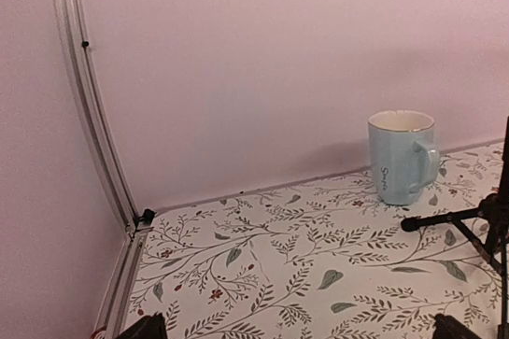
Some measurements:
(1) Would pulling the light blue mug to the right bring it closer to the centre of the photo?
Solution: No.
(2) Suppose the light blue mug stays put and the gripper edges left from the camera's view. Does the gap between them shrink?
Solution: No.
